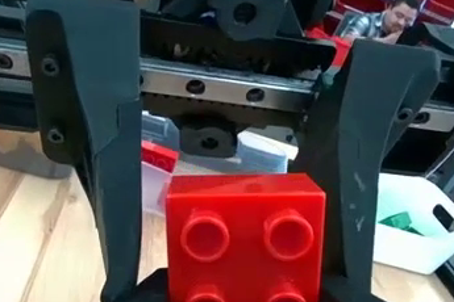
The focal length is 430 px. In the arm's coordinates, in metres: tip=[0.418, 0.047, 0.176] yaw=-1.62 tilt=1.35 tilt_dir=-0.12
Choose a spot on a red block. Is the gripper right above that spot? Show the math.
Red block: at (244, 219)
Where the gripper would land: (237, 284)
Gap right in the picture: about -0.008 m
Gap up in the picture: about -0.010 m (as if seen from straight overhead; perspective puts the point's pixel above the landing spot)
Picture right, in the arm's axes = (cos(yaw), sin(yaw)) = (cos(-1.62), sin(-1.62)) = (-0.049, -0.999)
Picture up, in the arm's axes = (-sin(yaw), cos(yaw)) = (0.999, -0.049)
Move = gap right * picture right + gap up * picture up = -0.008 * (-0.049, -0.999) + (-0.010) * (0.999, -0.049) = (-0.010, 0.008) m
Target = tip + move = (0.418, 0.047) + (-0.010, 0.008) = (0.408, 0.055) m
Distance to move = sqrt((-0.010)^2 + 0.008^2) = 0.013 m
Lined up (within 0.02 m)? 0.013 < 0.02, so yes
